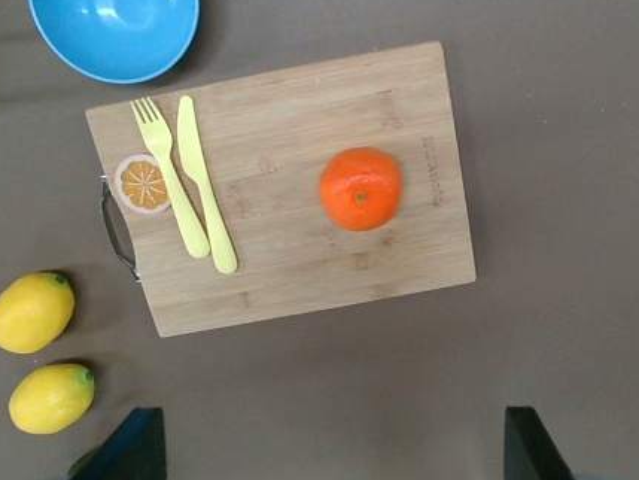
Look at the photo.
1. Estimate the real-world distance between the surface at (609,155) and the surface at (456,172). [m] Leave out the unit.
0.154
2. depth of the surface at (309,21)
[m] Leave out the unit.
0.508
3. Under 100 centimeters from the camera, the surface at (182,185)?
yes
